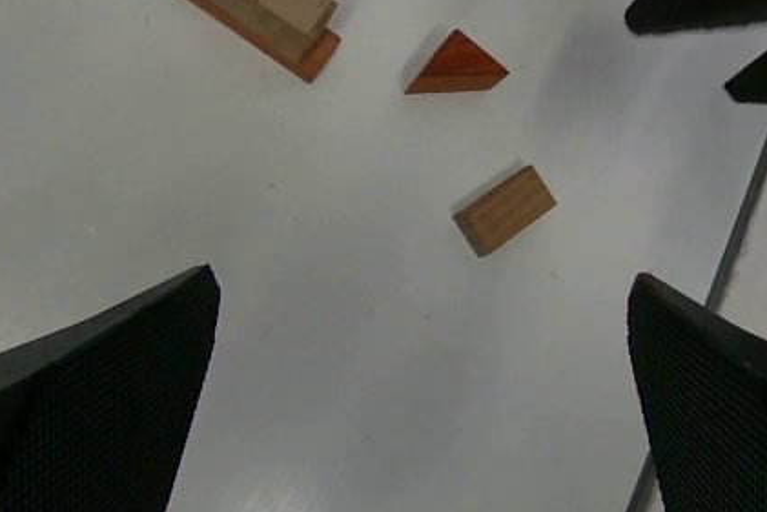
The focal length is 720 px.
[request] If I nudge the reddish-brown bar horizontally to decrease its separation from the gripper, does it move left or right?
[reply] Right
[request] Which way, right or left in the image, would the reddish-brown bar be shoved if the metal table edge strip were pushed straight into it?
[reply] Left
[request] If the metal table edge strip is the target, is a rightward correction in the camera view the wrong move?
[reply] No
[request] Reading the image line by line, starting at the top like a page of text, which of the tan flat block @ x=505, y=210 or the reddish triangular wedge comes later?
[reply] The tan flat block
